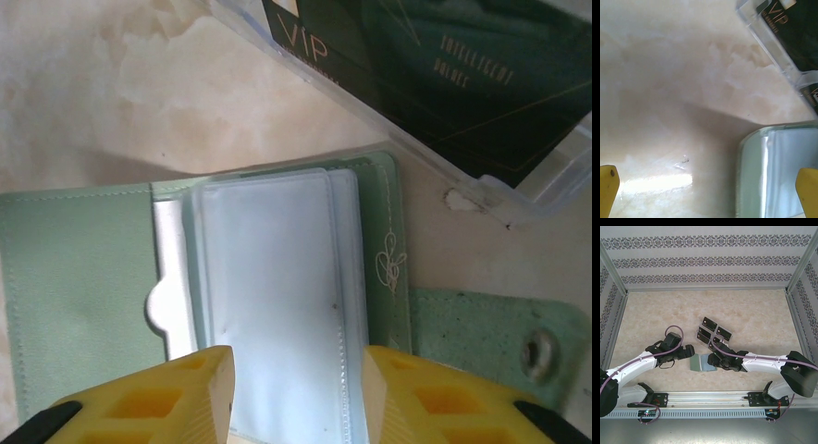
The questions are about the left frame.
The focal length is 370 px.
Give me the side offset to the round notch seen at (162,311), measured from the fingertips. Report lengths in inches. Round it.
Left by 2 in.
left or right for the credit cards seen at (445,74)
Right.
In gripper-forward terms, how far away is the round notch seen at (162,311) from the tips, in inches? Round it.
Around 2 in.
